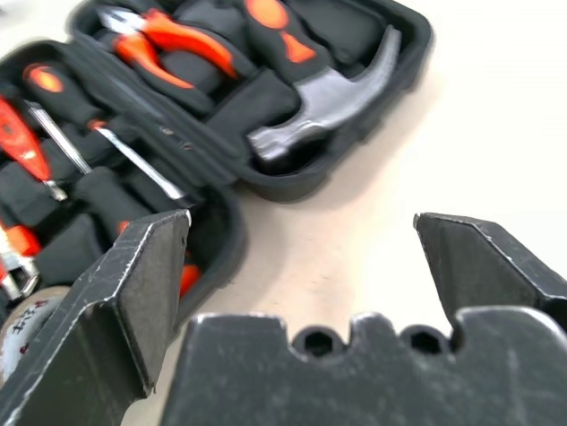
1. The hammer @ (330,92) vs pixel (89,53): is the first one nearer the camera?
Yes
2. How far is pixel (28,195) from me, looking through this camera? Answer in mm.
192mm
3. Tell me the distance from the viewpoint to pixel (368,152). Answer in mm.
191mm
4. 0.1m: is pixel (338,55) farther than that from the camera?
Yes
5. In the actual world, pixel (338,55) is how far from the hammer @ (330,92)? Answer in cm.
2.9cm
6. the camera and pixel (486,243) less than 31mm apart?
No
